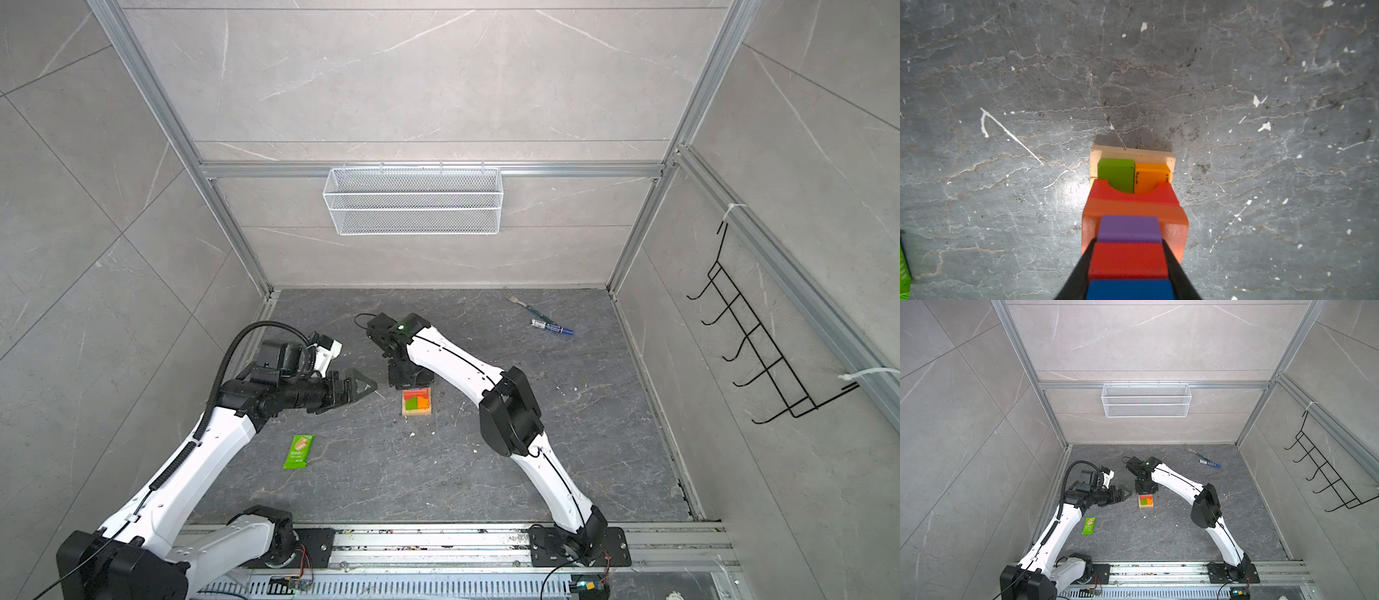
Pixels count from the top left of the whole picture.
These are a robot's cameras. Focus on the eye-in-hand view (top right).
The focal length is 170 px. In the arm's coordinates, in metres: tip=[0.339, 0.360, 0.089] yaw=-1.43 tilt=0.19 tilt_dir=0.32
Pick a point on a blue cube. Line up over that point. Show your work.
Blue cube: at (1129, 289)
Spot straight below the gripper: (1130, 182)
Gap right in the image ≈ 0.002 m
Gap up in the image ≈ 0.013 m (measured in the arm's xy plane; from this camera angle, the point appears below the landing spot)
Image right, in the arm's axes = (cos(yaw), sin(yaw)) = (cos(-1.43), sin(-1.43)) = (0.140, -0.990)
Image up, in the arm's axes = (-sin(yaw), cos(yaw)) = (0.990, 0.140)
Move = gap right × image right + gap up × image up = 0.002 × (0.140, -0.990) + 0.013 × (0.990, 0.140) = (0.013, 0.000) m
New position = tip + move = (0.339, 0.360) + (0.013, 0.000) = (0.352, 0.360) m
Length of the move = √(0.013² + 0.000²) = 0.013 m
Lined up before moving (within 0.02 m)? 0.013 < 0.02, so yes
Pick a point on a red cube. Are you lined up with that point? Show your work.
Red cube: at (1128, 259)
Spot straight below the gripper: (1130, 182)
Gap right in the image ≈ 0.001 m
Gap up in the image ≈ 0.015 m (measured in the arm's xy plane; from this camera angle, the point appears below the landing spot)
Image right, in the arm's axes = (cos(yaw), sin(yaw)) = (cos(-1.43), sin(-1.43)) = (0.140, -0.990)
Image up, in the arm's axes = (-sin(yaw), cos(yaw)) = (0.990, 0.140)
Move = gap right × image right + gap up × image up = 0.001 × (0.140, -0.990) + 0.015 × (0.990, 0.140) = (0.015, 0.001) m
New position = tip + move = (0.339, 0.360) + (0.015, 0.001) = (0.354, 0.361) m
Length of the move = √(0.015² + 0.001²) = 0.015 m
Lined up (within 0.02 m)? 0.015 < 0.02, so yes
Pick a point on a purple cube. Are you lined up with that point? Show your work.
Purple cube: at (1129, 228)
Spot straight below the gripper: (1130, 182)
Gap right in the image ≈ 0.002 m
Gap up in the image ≈ 0.018 m (measured in the arm's xy plane; from this camera angle, the point appears below the landing spot)
Image right, in the arm's axes = (cos(yaw), sin(yaw)) = (cos(-1.43), sin(-1.43)) = (0.140, -0.990)
Image up, in the arm's axes = (-sin(yaw), cos(yaw)) = (0.990, 0.140)
Move = gap right × image right + gap up × image up = 0.002 × (0.140, -0.990) + 0.018 × (0.990, 0.140) = (0.018, 0.001) m
New position = tip + move = (0.339, 0.360) + (0.018, 0.001) = (0.357, 0.361) m
Length of the move = √(0.018² + 0.001²) = 0.018 m
Lined up (within 0.02 m)? 0.018 < 0.02, so yes
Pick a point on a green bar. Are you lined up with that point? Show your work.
Green bar: at (1116, 172)
Spot straight below the gripper: (1130, 182)
Gap right in the image ≈ -0.010 m
Gap up in the image ≈ 0.023 m
Image right, in the arm's axes = (cos(yaw), sin(yaw)) = (cos(-1.43), sin(-1.43)) = (0.140, -0.990)
Image up, in the arm's axes = (-sin(yaw), cos(yaw)) = (0.990, 0.140)
Move = gap right × image right + gap up × image up = -0.010 × (0.140, -0.990) + 0.023 × (0.990, 0.140) = (0.021, 0.013) m
New position = tip + move = (0.339, 0.360) + (0.021, 0.013) = (0.360, 0.373) m
Length of the move = √(0.021² + 0.013²) = 0.025 m
Lined up (within 0.02 m)? 0.025 ≥ 0.02, so no
